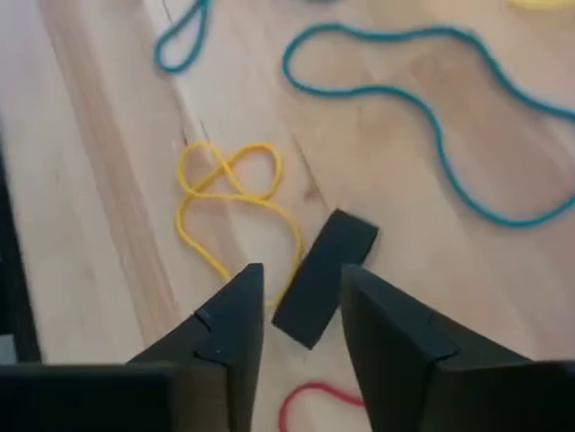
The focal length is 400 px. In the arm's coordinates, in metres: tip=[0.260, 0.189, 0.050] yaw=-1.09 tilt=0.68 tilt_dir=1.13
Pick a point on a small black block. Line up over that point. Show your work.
Small black block: at (323, 276)
Going straight down, the gripper lands at: (363, 283)
Offset right in the picture ≈ -0.012 m
Offset up in the picture ≈ 0.002 m
Picture right, in the arm's axes = (cos(yaw), sin(yaw)) = (cos(-1.09), sin(-1.09)) = (0.462, -0.887)
Picture up, in the arm's axes = (-sin(yaw), cos(yaw)) = (0.887, 0.462)
Move = offset right × picture right + offset up × picture up = -0.012 × (0.462, -0.887) + 0.002 × (0.887, 0.462) = (-0.004, 0.012) m
New position = tip + move = (0.260, 0.189) + (-0.004, 0.012) = (0.256, 0.201) m
Distance to move = √((-0.004)² + 0.012²) = 0.013 m
Lined up already (within 0.02 m)? 0.013 < 0.02, so yes
